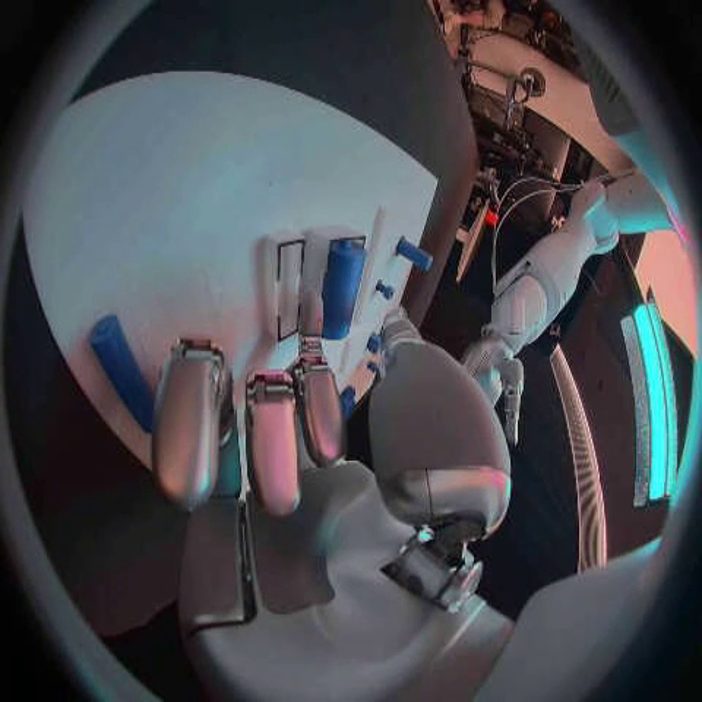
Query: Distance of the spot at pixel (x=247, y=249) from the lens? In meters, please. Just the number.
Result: 0.092
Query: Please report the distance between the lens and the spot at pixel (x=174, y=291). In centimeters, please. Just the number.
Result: 6.9
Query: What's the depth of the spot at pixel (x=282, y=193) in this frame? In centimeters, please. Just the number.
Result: 9.2
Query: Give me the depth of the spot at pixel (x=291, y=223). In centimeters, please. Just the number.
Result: 10.6
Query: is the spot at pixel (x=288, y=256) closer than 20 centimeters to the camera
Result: Yes
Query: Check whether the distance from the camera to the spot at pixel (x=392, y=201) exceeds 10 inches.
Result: No
